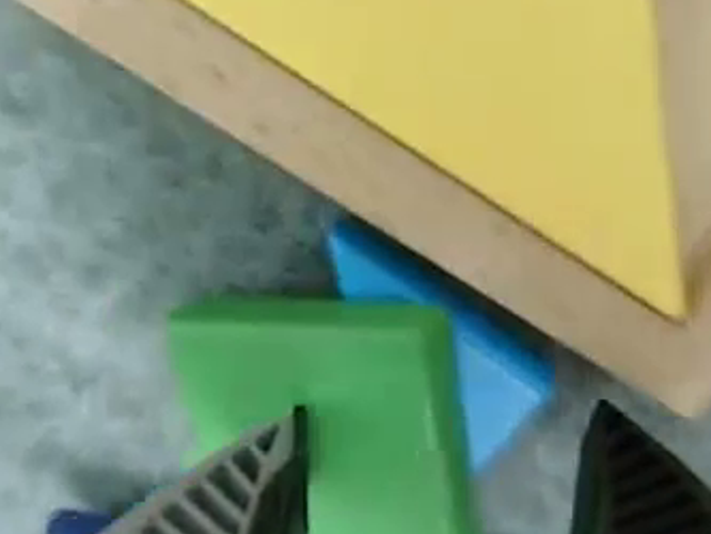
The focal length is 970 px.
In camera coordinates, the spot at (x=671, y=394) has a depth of five inches.
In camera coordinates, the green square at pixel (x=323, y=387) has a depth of five inches.
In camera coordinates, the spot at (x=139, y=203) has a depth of five inches.
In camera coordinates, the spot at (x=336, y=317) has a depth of five inches.
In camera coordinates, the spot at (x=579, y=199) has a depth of four inches.
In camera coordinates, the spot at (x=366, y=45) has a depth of four inches.
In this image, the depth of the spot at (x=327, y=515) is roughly five inches.
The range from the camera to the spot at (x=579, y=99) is four inches.
